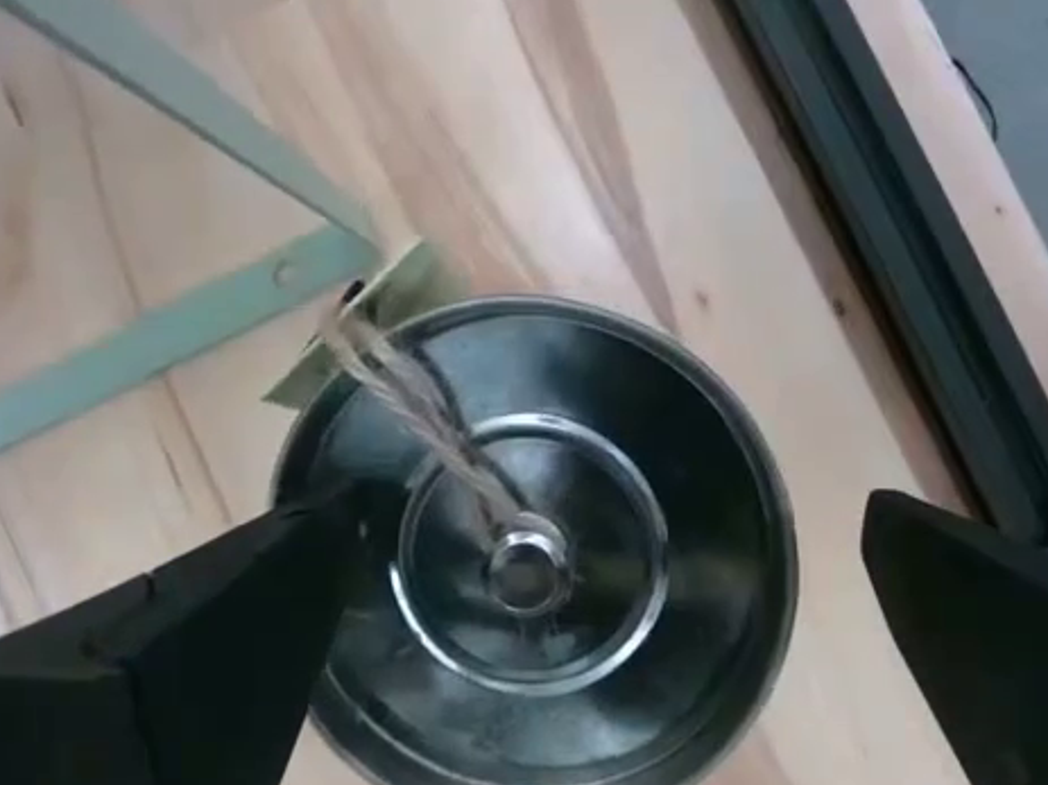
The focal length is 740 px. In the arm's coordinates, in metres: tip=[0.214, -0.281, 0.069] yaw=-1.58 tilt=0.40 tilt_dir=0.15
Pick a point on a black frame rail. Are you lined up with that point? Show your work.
Black frame rail: pixel (818, 71)
Going straight down, the gripper lands at: (615, 514)
Error right in the image ≈ 0.048 m
Error up in the image ≈ 0.095 m
Image right, in the arm's axes = (cos(yaw), sin(yaw)) = (cos(-1.58), sin(-1.58)) = (-0.009, -1.000)
Image up, in the arm's axes = (-sin(yaw), cos(yaw)) = (1.000, -0.009)
Move = error right × image right + error up × image up = 0.048 × (-0.009, -1.000) + 0.095 × (1.000, -0.009) = (0.095, -0.049) m
Goal = tip + move = (0.214, -0.281) + (0.095, -0.049) = (0.309, -0.330) m
Length of the move = √(0.095² + (-0.049)²) = 0.107 m
Lined up (within 0.02 m)? 0.107 ≥ 0.02, so no
